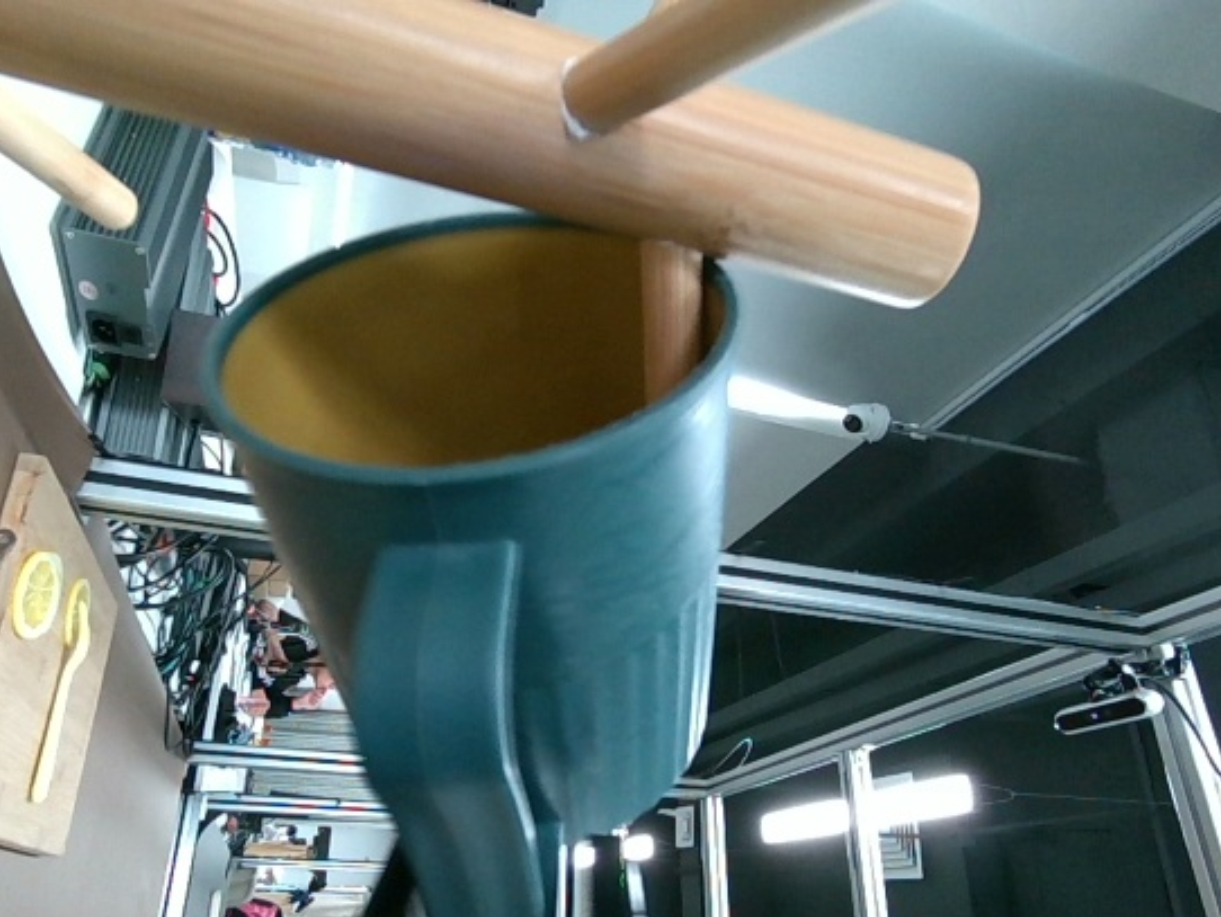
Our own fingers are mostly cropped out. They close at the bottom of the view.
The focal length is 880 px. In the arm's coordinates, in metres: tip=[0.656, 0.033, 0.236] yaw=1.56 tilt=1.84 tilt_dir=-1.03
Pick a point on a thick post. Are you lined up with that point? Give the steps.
Thick post: pixel (449, 113)
Spot straight below the gripper: left of the image
Offset right in the image ≈ 0.091 m
Offset up in the image ≈ -0.087 m
Image right, in the arm's axes = (cos(yaw), sin(yaw)) = (cos(1.56), sin(1.56)) = (0.011, 1.000)
Image up, in the arm's axes = (-sin(yaw), cos(yaw)) = (-1.000, 0.011)
Move = offset right × image right + offset up × image up = 0.091 × (0.011, 1.000) + (-0.087) × (-1.000, 0.011) = (0.088, 0.090) m
Goal = tip + move = (0.656, 0.033) + (0.088, 0.090) = (0.744, 0.123) m
Length of the move = √(0.088² + 0.090²) = 0.126 m
Lined up (within 0.02 m)? 0.126 ≥ 0.02, so no
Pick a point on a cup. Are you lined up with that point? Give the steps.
Cup: pixel (494, 544)
Spot straight below the gripper: left of the image
Offset right in the image ≈ 0.075 m
Offset up in the image ≈ -0.032 m
Image right, in the arm's axes = (cos(yaw), sin(yaw)) = (cos(1.56), sin(1.56)) = (0.011, 1.000)
Image up, in the arm's axes = (-sin(yaw), cos(yaw)) = (-1.000, 0.011)
Move = offset right × image right + offset up × image up = 0.075 × (0.011, 1.000) + (-0.032) × (-1.000, 0.011) = (0.033, 0.075) m
Goal = tip + move = (0.656, 0.033) + (0.033, 0.075) = (0.689, 0.108) m
Length of the move = √(0.033² + 0.075²) = 0.082 m
Lined up (within 0.02 m)? 0.082 ≥ 0.02, so no
